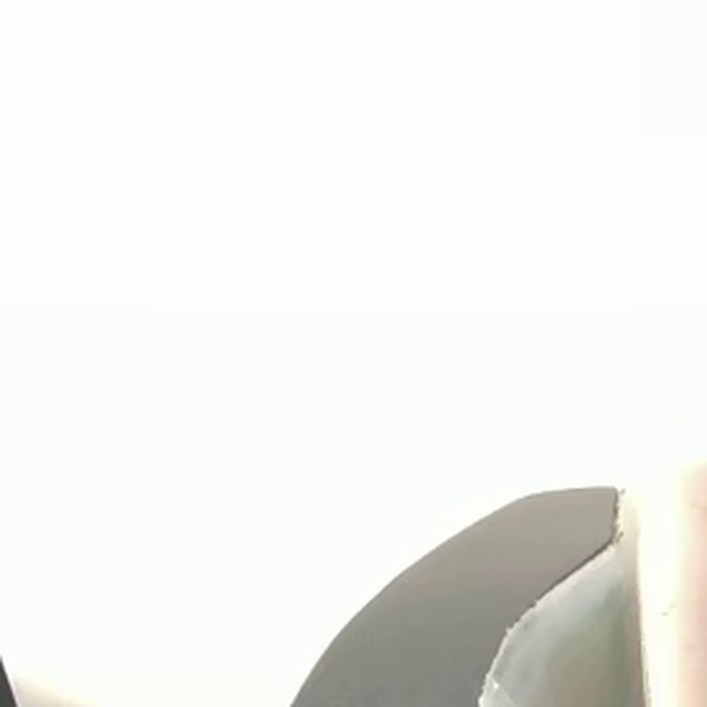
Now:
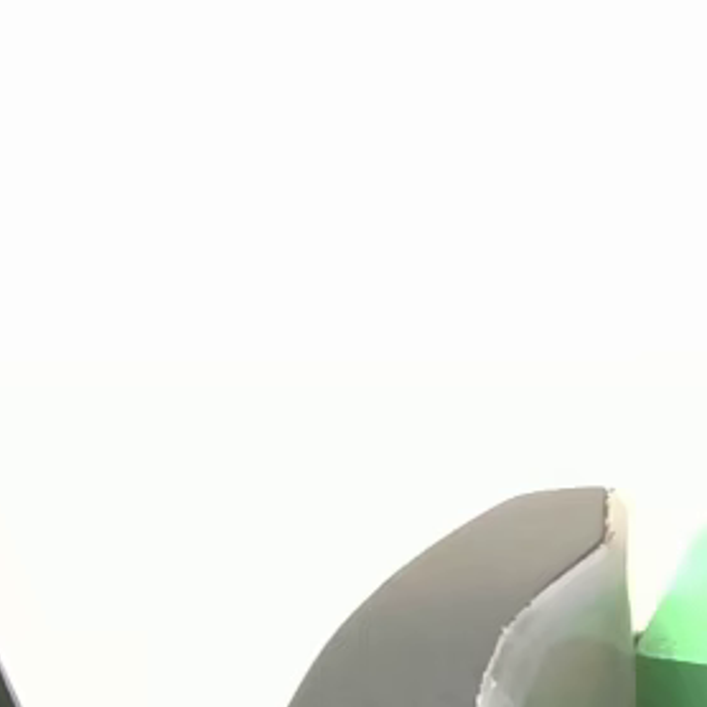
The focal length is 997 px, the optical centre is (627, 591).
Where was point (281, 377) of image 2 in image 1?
[318, 391]
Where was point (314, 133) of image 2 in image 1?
[388, 117]
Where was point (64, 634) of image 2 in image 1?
[59, 617]
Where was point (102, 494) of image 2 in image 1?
[111, 481]
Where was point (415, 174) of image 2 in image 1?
[503, 183]
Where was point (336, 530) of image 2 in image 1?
[361, 567]
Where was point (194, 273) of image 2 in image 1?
[233, 258]
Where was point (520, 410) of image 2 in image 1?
[588, 476]
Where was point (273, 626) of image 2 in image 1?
[280, 654]
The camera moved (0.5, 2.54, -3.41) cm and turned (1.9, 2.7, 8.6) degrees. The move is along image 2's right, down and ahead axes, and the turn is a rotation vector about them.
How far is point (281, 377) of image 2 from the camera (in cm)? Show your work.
Same point in image 1: (318, 391)
Lens distortion: small
With the camera's turn undone = (318, 391) rotated by (-1.9, -2.7, -8.6) degrees = (243, 474)
Shift in y = 474 - 377 = 97 px
Pixels from centre = 474 - 591 = -117 px
Depth = (focal length * move down - pixels from centre * move ahead) / shift = (997 * 2.54 - (-117) * (-3.41)) / 97 = (2532.38 - 398.97) / 97 = 2133.41 / 97 = 22.0 cm
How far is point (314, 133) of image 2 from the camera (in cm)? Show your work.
Same point in image 1: (388, 117)
Lens distortion: small
With the camera's turn undone = (388, 117) rotated by (-1.9, -2.7, -8.6) degrees = (276, 195)
Shift in y = 195 - 133 = 62 px
Pixels from centre = 195 - 591 = -396 px
Depth = (focal length * move down - pixels from centre * move ahead) / shift = (997 * 2.54 - (-396) * (-3.41)) / 62 = (2532.38 - 1350.36) / 62 = 1182.02 / 62 = 19.1 cm
